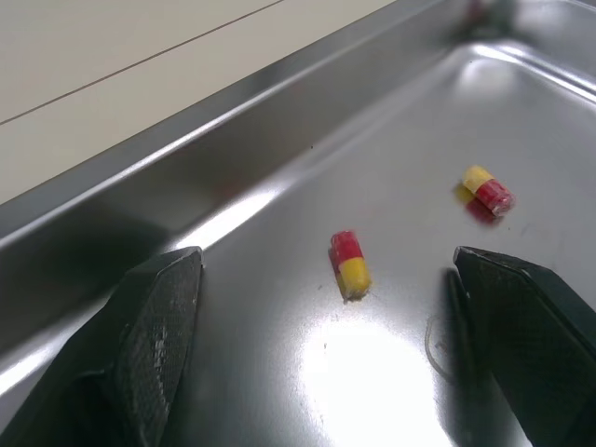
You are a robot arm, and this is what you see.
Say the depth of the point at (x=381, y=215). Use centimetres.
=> 11.3
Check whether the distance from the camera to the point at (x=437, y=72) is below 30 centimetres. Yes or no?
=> Yes
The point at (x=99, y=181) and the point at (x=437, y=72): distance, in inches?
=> 5.4
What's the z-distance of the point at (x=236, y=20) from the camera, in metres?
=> 0.175
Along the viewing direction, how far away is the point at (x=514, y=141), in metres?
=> 0.135
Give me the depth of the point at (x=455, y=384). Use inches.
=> 3.4
